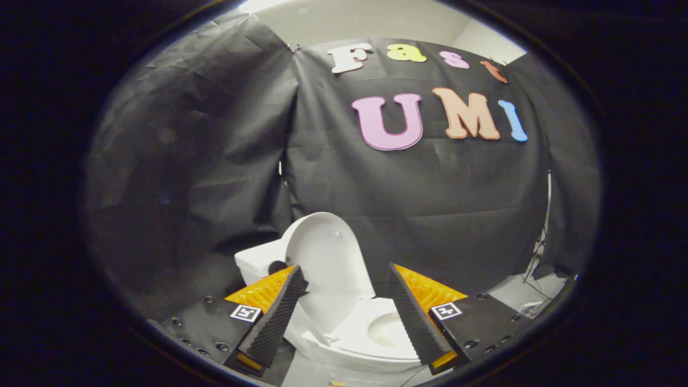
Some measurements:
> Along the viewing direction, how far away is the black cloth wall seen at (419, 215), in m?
0.697 meters.
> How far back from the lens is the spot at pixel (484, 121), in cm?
56.3 centimeters.
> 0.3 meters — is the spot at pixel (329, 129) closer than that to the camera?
No.
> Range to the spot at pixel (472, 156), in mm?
613 millimeters.
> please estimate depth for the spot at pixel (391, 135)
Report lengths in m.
0.683 meters.
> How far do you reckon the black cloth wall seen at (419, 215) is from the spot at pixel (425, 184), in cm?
15.2 centimeters.
